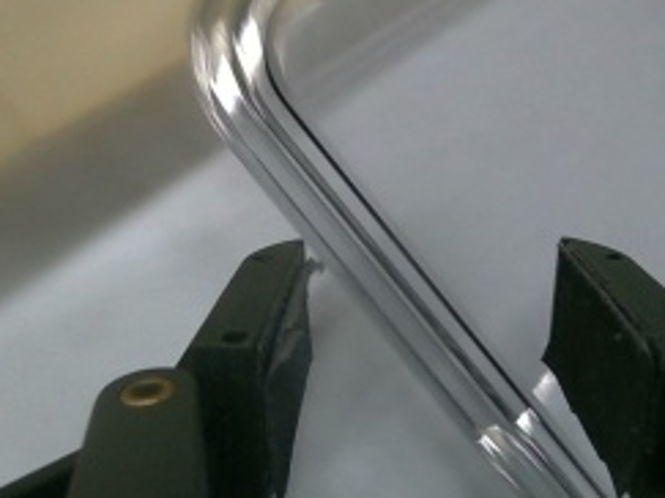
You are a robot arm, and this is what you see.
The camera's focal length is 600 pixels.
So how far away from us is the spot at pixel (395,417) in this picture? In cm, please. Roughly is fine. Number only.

12

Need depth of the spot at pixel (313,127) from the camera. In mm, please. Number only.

137

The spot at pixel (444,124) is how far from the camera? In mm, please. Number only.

143

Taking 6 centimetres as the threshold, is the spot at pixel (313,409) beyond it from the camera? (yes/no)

yes

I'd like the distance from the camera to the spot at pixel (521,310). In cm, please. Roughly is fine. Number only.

13

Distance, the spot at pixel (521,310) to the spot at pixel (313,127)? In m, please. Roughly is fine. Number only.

0.06

